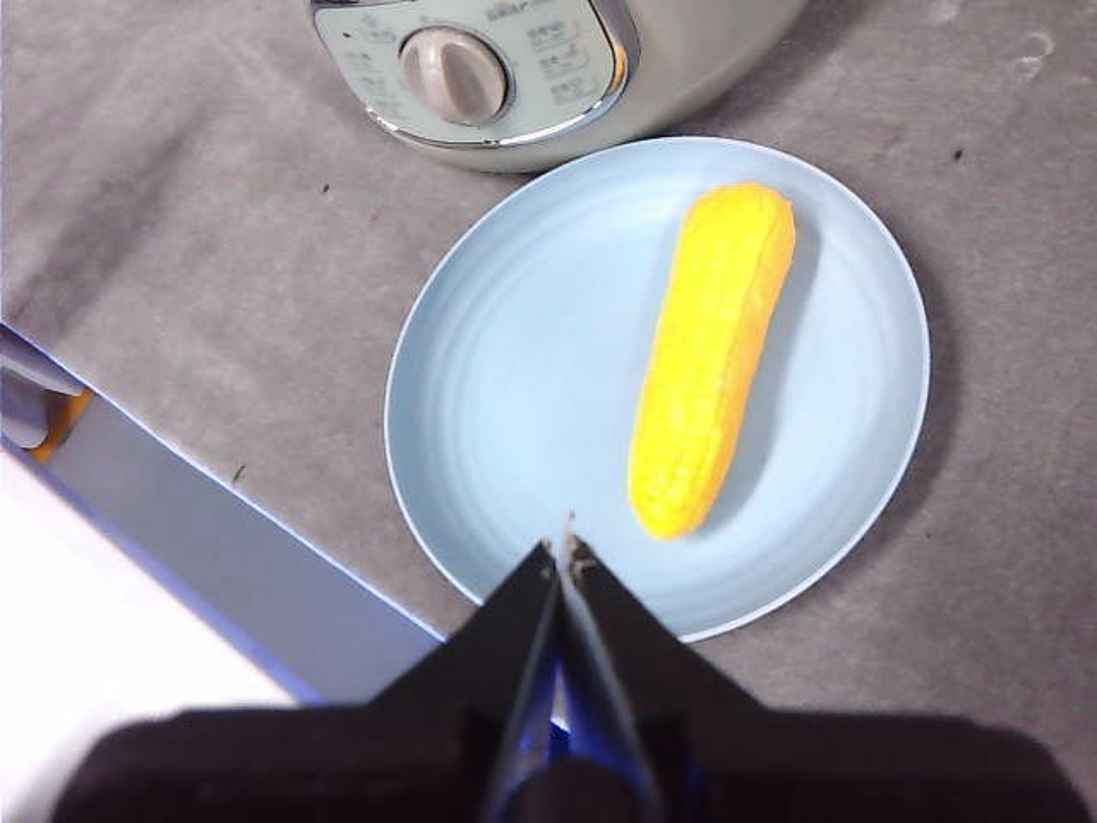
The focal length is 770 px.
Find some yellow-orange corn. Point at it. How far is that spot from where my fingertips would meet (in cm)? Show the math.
Where the fingertips would meet: pixel (561, 558), depth: about 13.4 cm
Yellow-orange corn: pixel (715, 359), depth: about 25.5 cm
Ahead = object depth - fingertip depth = 25.5 - 13.4 = 12.1 cm
Right of the fingertips: about 5.1 cm
Down from the fingertips: about -4.2 cm
Distance = sqrt(ahead^2 + right^2 + down^2) = sqrt(12.1^2 + 5.1^2 + (-4.2)^2) = 13.8 cm
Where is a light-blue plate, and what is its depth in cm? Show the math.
Position in the image: (499, 379)
Edges: (401, 333), (920, 430)
Size in pixels = sqrt((920 - 401)^2 + (430 - 333)^2) = 528 px
Physical size: about 20.0 cm
Distance from the camera = focal length * physical size / size in pixels = 770 * 20.0 / 528 = 29.2 cm
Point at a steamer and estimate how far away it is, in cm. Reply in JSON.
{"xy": [516, 59], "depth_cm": 27.5}
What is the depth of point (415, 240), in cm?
37.6
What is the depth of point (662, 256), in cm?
31.8
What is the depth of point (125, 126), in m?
0.50
